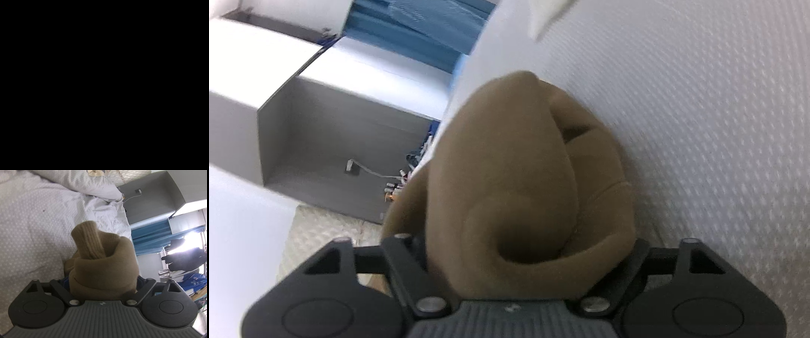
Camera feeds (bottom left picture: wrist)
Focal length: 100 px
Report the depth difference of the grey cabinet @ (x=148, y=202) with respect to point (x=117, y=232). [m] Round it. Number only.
0.71
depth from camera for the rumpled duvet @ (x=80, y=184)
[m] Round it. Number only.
0.24
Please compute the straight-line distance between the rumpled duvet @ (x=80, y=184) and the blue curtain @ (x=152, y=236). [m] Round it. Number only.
2.23
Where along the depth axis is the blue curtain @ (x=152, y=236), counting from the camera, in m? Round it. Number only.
2.09
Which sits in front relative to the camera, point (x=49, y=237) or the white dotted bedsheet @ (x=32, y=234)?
white dotted bedsheet @ (x=32, y=234)
